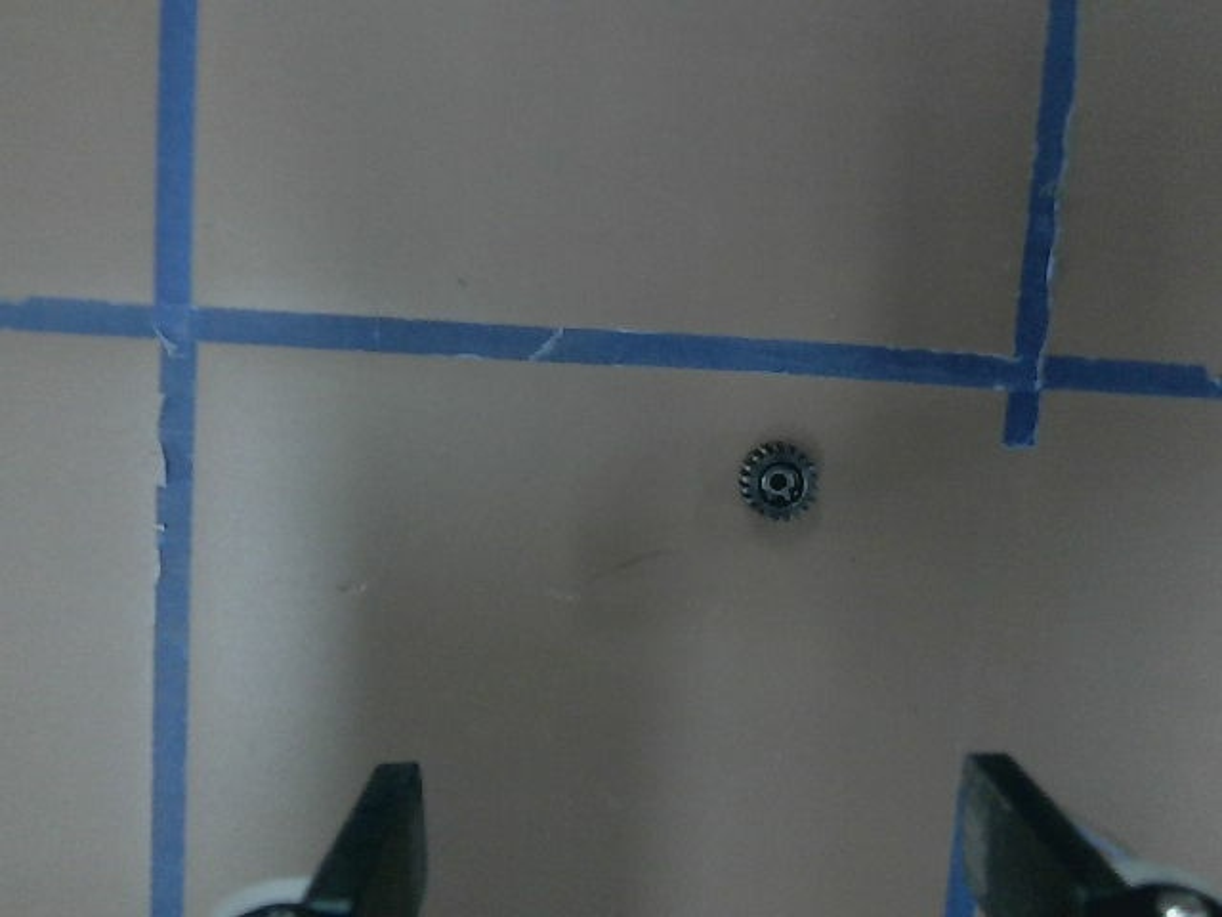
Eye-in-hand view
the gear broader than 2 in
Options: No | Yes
No
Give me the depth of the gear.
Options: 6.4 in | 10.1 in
10.1 in
